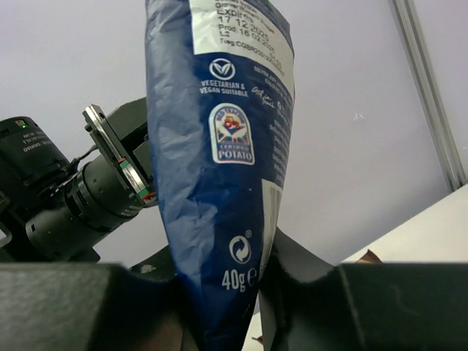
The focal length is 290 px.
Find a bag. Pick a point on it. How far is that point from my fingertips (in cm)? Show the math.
Where the fingertips would meet: pixel (233, 216), depth: about 14.9 cm
Bag: pixel (220, 55), depth: about 8.4 cm
Ahead = object depth - fingertip depth = 8.4 - 14.9 = -6.5 cm
Right of the fingertips: about -0.3 cm
Down from the fingertips: about -5.6 cm
Straight-line distance = sqrt(ahead^2 + right^2 + down^2) = sqrt((-6.5)^2 + (-0.3)^2 + (-5.6)^2) = 8.6 cm
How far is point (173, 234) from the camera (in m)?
0.078
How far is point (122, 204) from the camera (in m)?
0.225
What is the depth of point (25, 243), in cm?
24.0
